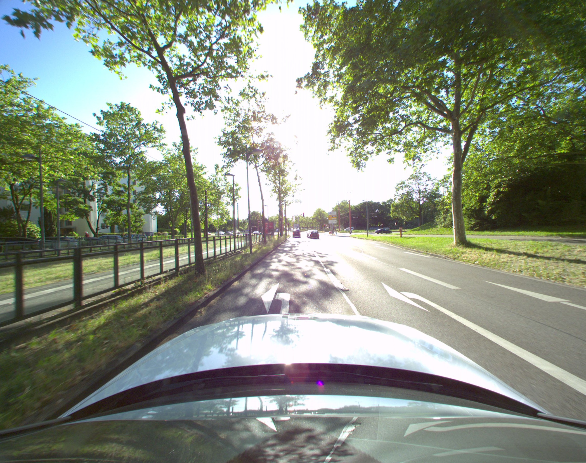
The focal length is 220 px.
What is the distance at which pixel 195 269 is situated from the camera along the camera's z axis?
6.84 meters

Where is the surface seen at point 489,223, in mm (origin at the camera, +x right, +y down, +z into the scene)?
(19061, -635, 21772)

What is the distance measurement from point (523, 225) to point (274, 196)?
107ft

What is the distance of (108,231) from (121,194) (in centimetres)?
2374

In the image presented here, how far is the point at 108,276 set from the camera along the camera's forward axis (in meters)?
5.74

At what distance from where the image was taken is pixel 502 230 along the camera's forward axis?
2007cm

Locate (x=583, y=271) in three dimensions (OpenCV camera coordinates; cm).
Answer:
(853, 121, 653)

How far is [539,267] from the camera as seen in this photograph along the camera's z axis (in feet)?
24.9

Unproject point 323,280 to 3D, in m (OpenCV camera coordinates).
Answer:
(0.82, 1.52, 6.76)

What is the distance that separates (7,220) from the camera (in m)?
34.0

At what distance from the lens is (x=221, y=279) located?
19.6 feet

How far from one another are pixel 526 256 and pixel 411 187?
121 ft

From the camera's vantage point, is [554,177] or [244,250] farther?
[554,177]

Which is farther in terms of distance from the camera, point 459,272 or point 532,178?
point 532,178

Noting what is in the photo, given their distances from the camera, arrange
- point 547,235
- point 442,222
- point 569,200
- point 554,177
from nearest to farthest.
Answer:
point 547,235 < point 569,200 < point 554,177 < point 442,222

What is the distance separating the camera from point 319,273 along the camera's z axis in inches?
308

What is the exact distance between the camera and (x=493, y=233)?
753 inches

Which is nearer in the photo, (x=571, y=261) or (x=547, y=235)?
(x=571, y=261)

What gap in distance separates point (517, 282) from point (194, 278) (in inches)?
349

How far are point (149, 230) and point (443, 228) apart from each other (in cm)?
7224

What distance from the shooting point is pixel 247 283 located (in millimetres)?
6387

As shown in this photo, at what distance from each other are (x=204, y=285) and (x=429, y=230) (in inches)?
1324

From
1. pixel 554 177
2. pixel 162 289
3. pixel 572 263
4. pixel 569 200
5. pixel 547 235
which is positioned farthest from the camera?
pixel 554 177
